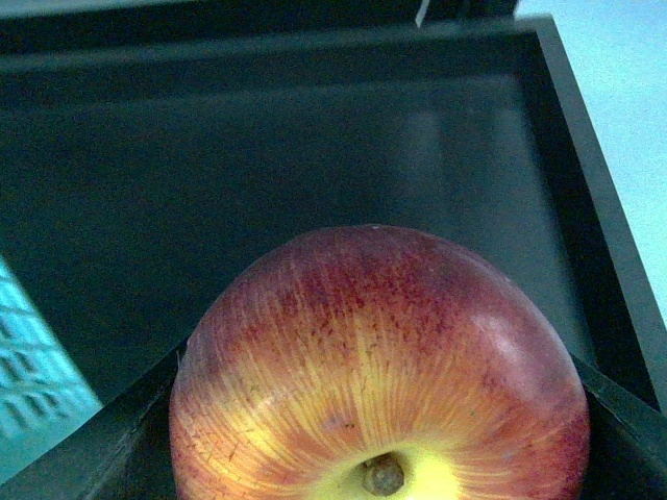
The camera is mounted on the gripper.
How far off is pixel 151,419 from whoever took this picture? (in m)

0.072 meters.

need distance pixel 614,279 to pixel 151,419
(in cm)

39.0 centimeters.

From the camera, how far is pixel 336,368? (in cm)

5.6 centimeters.

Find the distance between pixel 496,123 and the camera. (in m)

0.522 meters.

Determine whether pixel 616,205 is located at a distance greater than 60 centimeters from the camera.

No.

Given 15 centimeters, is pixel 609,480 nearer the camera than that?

Yes.

